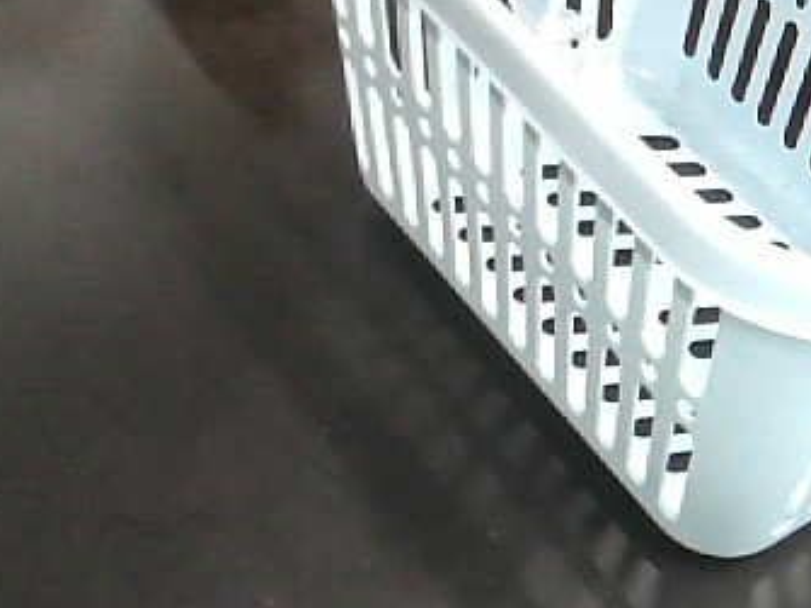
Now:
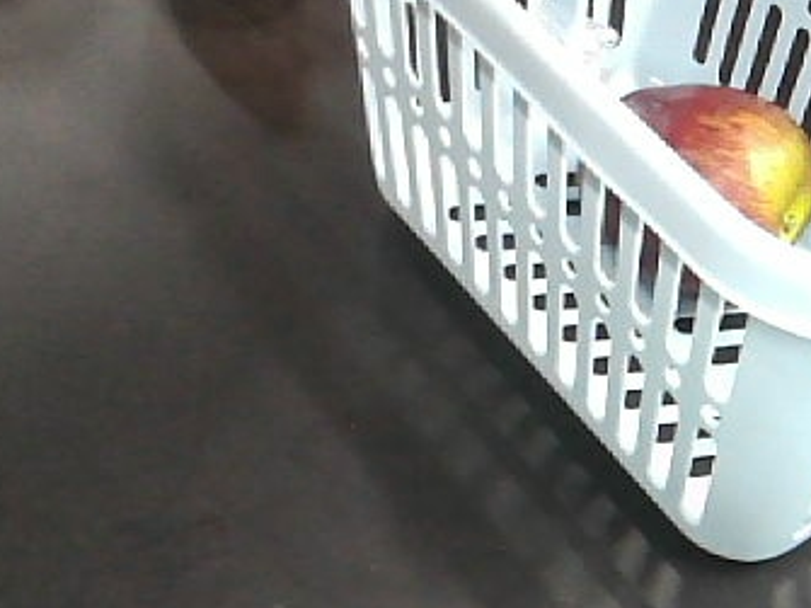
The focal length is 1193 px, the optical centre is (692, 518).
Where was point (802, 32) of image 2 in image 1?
[790, 26]
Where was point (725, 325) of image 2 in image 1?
[698, 320]
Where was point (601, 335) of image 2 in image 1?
[579, 328]
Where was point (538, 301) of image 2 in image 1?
[518, 294]
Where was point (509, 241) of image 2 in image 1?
[488, 233]
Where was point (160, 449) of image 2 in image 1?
[146, 443]
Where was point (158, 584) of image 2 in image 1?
[142, 579]
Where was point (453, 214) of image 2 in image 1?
[435, 206]
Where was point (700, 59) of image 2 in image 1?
[690, 52]
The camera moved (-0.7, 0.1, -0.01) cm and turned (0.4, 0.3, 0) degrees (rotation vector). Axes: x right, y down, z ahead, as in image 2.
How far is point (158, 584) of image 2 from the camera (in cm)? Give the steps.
Match in image 1: (142, 579)
Lens distortion: small
Corrected for the turn = (142, 579) rotated by (-0.4, -0.3, 0) degrees = (134, 588)
Parallax in x = 134 - 158 = -24 px
Pixels from centre = 134 - 692 = -558 px
Depth = (focal length * move right - pixels from centre * move ahead) / parallax = (1193 * (-0.7) - (-558) * (-0.01)) / (-24) = (-835.1 - 5.58) / (-24) = -840.68 / (-24) = 35.0 cm
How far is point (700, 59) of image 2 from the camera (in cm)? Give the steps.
Match in image 1: (690, 52)
Lens distortion: small
Corrected for the turn = (690, 52) rotated by (-0.4, -0.3, 0) degrees = (684, 62)
Parallax in x = 684 - 700 = -16 px
Pixels from centre = 684 - 692 = -8 px
Depth = (focal length * move right - pixels from centre * move ahead) / parallax = (1193 * (-0.7) - (-8) * (-0.01)) / (-16) = (-835.1 - 0.08) / (-16) = -835.18 / (-16) = 52.2 cm
